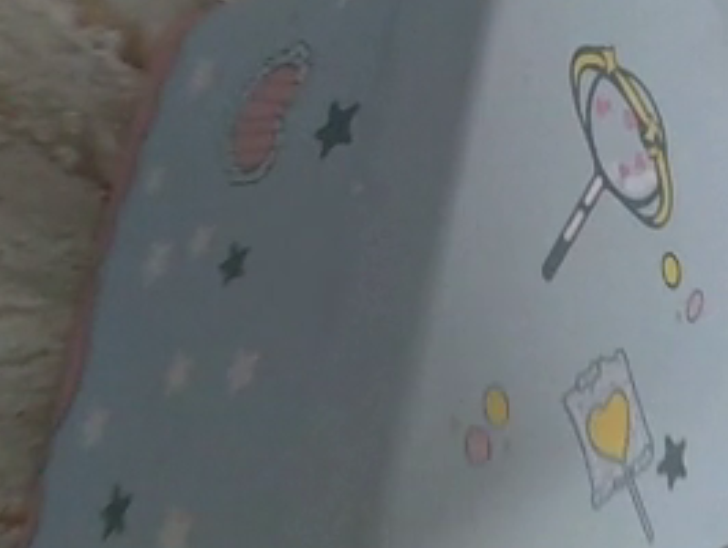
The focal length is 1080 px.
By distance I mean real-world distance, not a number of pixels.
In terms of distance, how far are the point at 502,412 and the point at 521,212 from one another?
0.063 feet

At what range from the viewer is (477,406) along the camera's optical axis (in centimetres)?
10.0

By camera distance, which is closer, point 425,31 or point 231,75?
point 425,31

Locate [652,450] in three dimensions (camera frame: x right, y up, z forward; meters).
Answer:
(0.032, -0.020, 0.118)

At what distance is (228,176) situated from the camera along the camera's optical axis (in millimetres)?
132

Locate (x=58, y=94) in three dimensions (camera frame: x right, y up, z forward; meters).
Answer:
(-0.043, 0.025, 0.153)

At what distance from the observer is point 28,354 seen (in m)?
0.15

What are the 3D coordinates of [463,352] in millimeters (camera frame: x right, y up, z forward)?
(9, -7, 99)

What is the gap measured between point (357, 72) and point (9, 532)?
0.270ft

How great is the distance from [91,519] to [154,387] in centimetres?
1.9

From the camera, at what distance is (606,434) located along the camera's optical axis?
11.3cm

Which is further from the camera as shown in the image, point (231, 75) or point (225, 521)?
point (231, 75)

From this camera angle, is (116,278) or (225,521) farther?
(116,278)

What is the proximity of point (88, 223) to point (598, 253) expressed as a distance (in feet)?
0.26

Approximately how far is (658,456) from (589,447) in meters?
0.01

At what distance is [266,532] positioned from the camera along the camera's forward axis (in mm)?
104

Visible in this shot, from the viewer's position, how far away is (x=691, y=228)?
0.398 feet

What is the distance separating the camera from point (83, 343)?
0.501 ft

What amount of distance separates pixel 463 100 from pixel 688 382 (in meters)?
0.05

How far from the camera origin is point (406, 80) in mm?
107

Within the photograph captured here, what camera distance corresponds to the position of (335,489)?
97 millimetres
